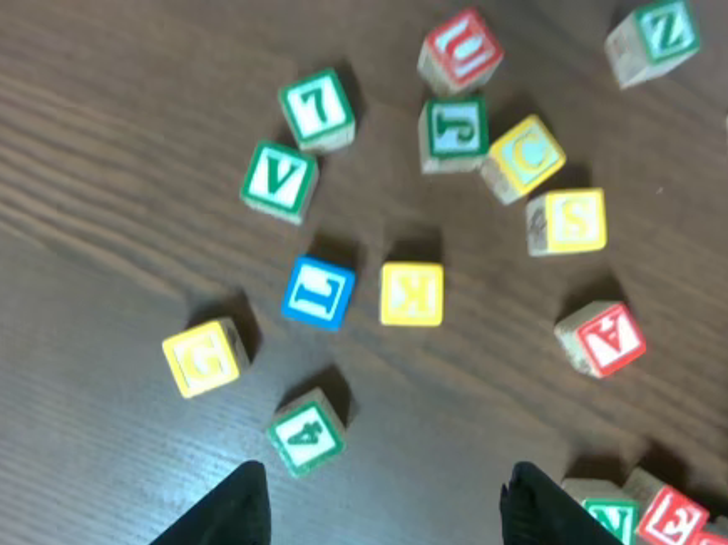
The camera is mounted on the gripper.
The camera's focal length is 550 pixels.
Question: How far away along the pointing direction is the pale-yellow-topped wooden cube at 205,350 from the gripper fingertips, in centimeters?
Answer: Around 15.6 cm forward.

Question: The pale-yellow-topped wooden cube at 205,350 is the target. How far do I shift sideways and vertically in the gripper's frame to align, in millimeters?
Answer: Go 86 mm left and 66 mm down.

